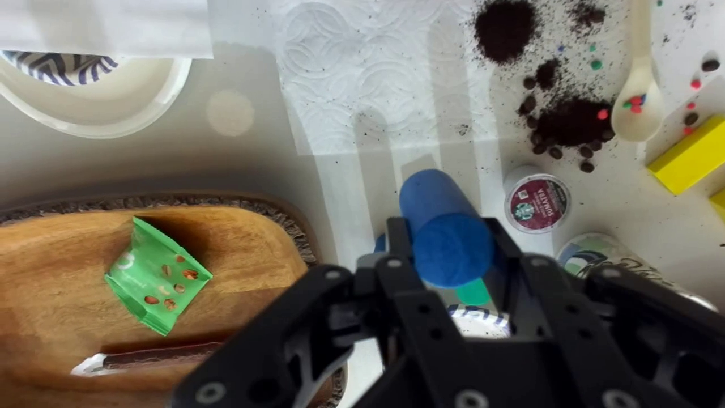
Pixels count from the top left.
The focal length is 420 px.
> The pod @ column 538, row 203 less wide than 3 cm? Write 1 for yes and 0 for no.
0
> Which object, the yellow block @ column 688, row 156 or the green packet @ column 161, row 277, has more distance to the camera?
the green packet
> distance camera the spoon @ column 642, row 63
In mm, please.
300 mm
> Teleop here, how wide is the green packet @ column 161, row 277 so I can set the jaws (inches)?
3.1 in
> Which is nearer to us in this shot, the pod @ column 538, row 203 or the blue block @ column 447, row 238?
the blue block
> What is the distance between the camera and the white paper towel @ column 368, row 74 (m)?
0.340 m
